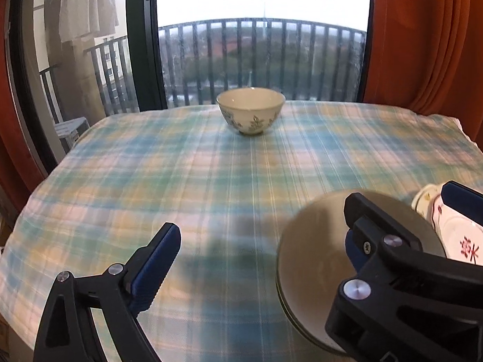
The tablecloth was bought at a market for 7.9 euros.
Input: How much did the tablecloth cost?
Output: 7.9 euros
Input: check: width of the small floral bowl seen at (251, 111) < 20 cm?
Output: yes
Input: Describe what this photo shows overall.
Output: A table covered with a pastel plaid cloth stands in front of a window that looks out onto a balcony railing. A pale bowl with a floral design sits near the far edge, and a larger round pale dish and some floral dishware are at the right. Black gripper jaws reach in from the bottom, and reddish-orange curtains hang at the sides.
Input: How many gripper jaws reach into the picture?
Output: Two
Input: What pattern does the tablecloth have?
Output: Plaid
